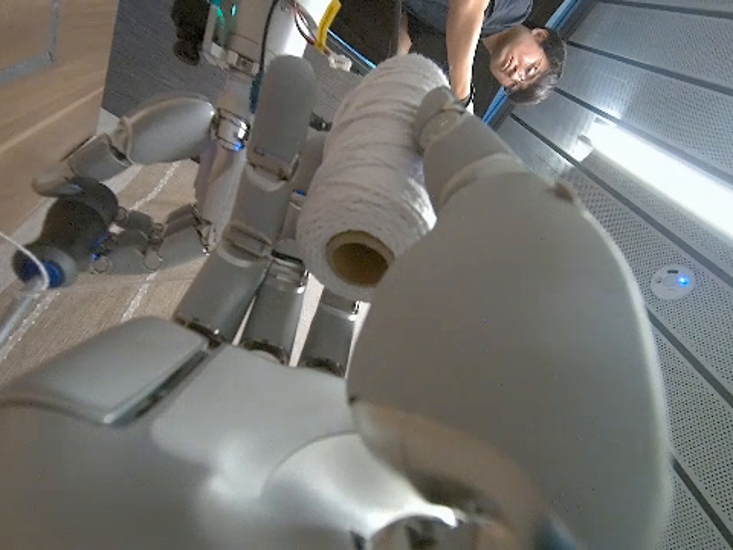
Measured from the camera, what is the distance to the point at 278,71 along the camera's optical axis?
100mm

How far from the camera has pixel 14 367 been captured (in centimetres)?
43.2

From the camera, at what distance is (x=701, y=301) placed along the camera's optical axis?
36.10 inches

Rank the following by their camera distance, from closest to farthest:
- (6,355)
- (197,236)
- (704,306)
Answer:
1. (197,236)
2. (6,355)
3. (704,306)

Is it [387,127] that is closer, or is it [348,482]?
[348,482]

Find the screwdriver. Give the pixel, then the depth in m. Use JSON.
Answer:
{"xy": [49, 262], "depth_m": 0.198}

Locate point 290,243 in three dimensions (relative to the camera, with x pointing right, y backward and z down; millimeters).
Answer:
(-27, -120, -10)

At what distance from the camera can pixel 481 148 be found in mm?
91

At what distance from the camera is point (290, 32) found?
25.3cm

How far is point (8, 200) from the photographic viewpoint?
508mm

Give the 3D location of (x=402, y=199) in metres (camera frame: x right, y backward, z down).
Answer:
(0.011, -0.103, -0.021)

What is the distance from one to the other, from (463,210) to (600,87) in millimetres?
1705

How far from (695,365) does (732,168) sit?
0.516m

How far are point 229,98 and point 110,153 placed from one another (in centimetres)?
8.8

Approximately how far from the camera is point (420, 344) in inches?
2.25

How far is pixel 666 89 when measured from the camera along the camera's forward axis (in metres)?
1.181

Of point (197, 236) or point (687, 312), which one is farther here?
point (687, 312)

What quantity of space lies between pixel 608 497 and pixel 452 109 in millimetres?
97
